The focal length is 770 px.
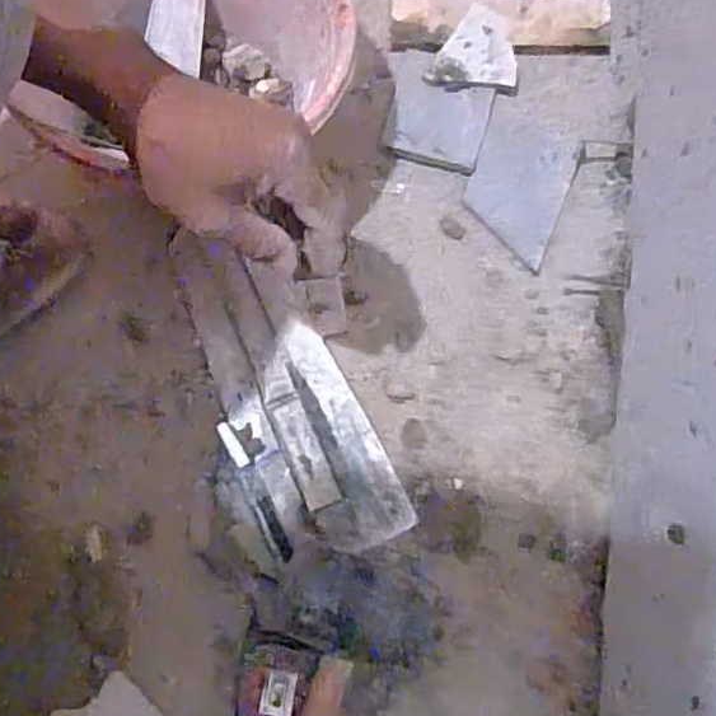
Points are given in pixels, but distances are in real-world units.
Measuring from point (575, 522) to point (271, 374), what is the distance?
0.852 feet

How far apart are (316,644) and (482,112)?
0.454 metres

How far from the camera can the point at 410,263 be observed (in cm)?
65.8

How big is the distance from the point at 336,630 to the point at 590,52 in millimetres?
531

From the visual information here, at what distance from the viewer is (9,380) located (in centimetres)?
60.0

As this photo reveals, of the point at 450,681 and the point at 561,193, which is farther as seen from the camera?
the point at 561,193

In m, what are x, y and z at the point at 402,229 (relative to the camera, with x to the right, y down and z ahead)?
(0.036, -0.111, 0.660)

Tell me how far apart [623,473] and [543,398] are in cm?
8.0

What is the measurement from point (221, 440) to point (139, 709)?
205 millimetres

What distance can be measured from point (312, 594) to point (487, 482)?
0.160 metres

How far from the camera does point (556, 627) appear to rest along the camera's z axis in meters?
0.609

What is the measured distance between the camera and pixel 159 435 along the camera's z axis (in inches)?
24.08

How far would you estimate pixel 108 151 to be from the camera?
361 millimetres

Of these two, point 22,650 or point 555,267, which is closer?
point 22,650

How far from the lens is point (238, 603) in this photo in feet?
1.950

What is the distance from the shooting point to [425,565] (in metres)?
0.608

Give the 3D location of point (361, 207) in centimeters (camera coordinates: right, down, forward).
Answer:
(0.2, -13.1, 66.2)

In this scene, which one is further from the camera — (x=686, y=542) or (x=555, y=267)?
(x=555, y=267)

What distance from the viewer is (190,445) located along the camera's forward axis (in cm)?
61.0

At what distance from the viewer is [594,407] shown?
63.1 centimetres

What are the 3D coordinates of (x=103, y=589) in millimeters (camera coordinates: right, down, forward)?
(-197, 177, 592)
